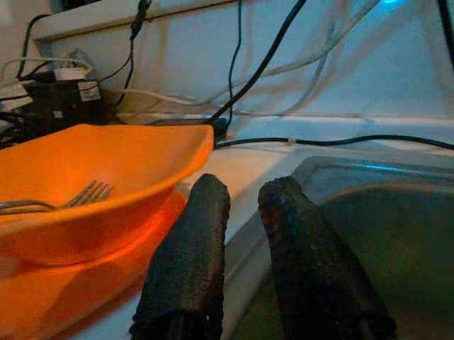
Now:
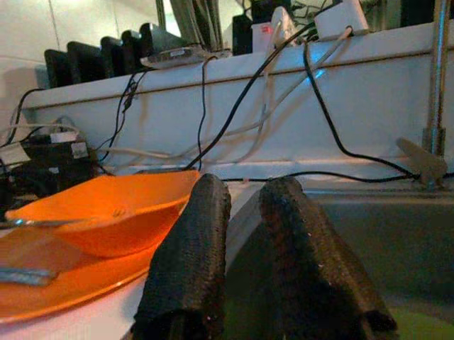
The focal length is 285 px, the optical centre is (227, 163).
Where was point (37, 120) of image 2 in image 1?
[52, 54]
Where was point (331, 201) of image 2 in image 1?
[427, 187]
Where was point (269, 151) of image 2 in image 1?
[330, 101]
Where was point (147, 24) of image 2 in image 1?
out of view
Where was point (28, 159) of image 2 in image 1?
[30, 99]
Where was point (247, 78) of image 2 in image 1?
out of view
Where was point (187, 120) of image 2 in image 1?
[217, 54]
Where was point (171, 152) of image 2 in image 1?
[195, 98]
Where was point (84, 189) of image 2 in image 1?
[56, 145]
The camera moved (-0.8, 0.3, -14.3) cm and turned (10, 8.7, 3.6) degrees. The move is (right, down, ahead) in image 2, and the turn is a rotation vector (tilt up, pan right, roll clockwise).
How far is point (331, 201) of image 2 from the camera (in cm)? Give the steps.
Match in image 1: (427, 187)
Lens distortion: small
Corrected for the turn = (427, 187) rotated by (-10, -8.7, -3.6) degrees = (375, 223)
Shift in x = 375 − 331 = 44 px
Pixels from centre = 375 − 227 = 148 px
Depth = (focal length × move right − pixels from centre × move ahead) ÷ shift = (285 × (-0.8) − 148 × (-14.3)) ÷ 44 = (-228 − (-2116.4)) ÷ 44 = 1888.4 ÷ 44 = 42.9 cm
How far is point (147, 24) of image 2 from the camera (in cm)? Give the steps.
Match in image 1: out of view, so can't triangulate
Estimated depth ≈ 62.2 cm
